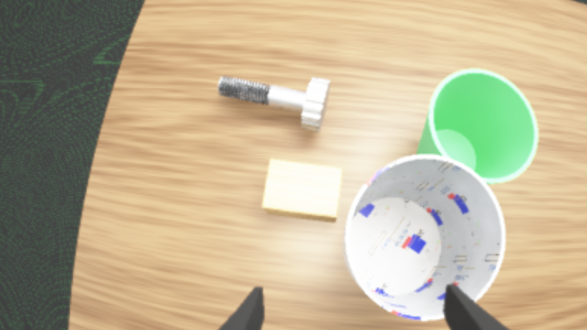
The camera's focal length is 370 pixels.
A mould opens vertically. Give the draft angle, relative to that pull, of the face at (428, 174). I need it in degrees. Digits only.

1

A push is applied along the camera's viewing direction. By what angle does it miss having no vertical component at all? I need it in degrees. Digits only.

74

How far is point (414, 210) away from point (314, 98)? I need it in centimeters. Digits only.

13.3

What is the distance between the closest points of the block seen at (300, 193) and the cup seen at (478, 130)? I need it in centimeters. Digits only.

6.7

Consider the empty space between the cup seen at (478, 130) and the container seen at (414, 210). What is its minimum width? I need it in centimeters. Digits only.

0.5

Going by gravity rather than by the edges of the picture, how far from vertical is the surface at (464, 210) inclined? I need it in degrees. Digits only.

2

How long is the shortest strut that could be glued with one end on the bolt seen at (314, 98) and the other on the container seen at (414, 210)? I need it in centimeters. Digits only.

7.3

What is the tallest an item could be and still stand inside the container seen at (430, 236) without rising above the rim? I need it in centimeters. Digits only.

11.4

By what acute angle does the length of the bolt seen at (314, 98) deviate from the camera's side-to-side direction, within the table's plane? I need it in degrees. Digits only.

15

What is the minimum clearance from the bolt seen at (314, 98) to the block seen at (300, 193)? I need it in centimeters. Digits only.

3.4

